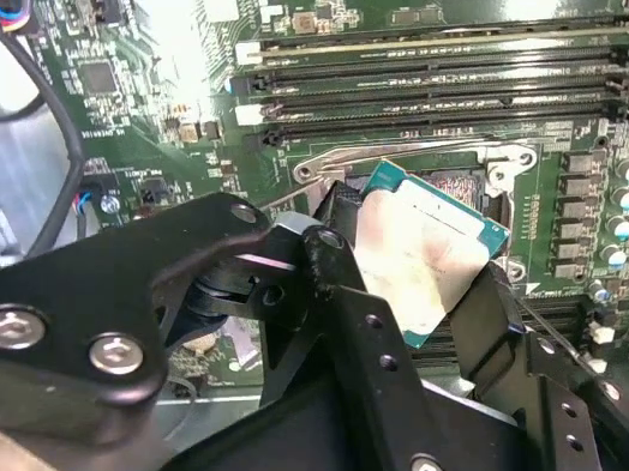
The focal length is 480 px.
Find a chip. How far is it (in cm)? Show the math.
Pixel: (99, 80)
Edges: (82, 81), (113, 76)
Size in pixels = √((113 − 82)² + (81 − 76)²) = 31 px
Actual size ≈ 1.3 cm
Distance = focal length × actual size ÷ size in pixels = 480 × 1.3 ÷ 31 = 20.1 cm
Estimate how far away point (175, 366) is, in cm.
25.6
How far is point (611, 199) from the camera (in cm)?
21.1
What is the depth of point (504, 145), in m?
0.198
